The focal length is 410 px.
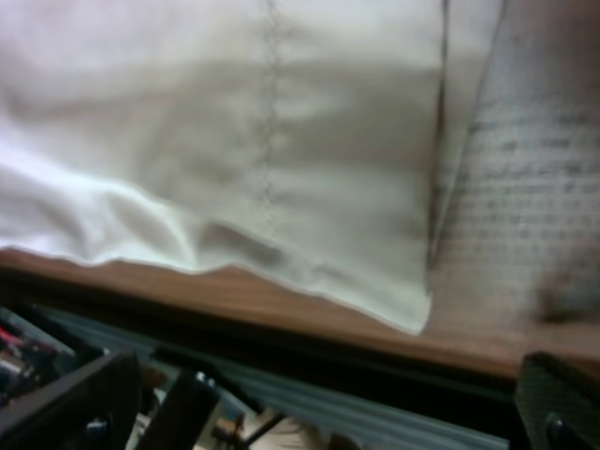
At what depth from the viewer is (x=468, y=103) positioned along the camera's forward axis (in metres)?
0.063

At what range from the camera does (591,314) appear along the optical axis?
3.39 inches

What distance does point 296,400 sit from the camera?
0.576ft

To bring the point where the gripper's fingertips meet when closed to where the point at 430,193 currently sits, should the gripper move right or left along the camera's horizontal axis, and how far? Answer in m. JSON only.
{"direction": "right", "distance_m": 0.020}

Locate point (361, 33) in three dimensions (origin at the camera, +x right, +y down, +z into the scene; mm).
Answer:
(10, -30, 62)

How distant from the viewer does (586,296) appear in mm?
83

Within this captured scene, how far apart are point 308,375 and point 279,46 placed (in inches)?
4.95

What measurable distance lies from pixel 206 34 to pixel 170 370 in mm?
180

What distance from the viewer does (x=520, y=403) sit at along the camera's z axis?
9.2 centimetres

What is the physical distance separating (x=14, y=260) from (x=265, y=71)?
27.7cm

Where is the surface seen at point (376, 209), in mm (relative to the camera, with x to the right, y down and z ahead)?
(17, -3, 86)

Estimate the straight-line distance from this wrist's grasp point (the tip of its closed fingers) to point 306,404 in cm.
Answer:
9.0

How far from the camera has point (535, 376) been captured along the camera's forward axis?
0.085 metres

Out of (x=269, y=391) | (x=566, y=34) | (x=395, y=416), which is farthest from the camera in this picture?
(x=269, y=391)

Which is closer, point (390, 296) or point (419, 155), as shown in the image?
point (419, 155)

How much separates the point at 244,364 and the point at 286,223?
10.0 cm

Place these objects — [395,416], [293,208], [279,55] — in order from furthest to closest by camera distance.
[395,416], [293,208], [279,55]

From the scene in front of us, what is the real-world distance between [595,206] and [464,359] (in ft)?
0.249

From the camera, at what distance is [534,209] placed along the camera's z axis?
0.237ft

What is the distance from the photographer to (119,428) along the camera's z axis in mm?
89

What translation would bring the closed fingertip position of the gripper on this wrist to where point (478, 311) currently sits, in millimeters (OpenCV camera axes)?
(40, -12, 9)

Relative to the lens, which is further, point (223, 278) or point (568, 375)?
point (223, 278)

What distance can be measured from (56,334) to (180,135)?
26.9cm

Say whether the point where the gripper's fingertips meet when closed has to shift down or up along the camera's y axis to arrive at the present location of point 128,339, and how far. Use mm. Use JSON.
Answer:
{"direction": "down", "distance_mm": 28}

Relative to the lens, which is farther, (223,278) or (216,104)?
(223,278)

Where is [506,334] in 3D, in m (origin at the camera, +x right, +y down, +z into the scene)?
(0.056, 0.030, 0.106)

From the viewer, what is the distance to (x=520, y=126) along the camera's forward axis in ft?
0.203
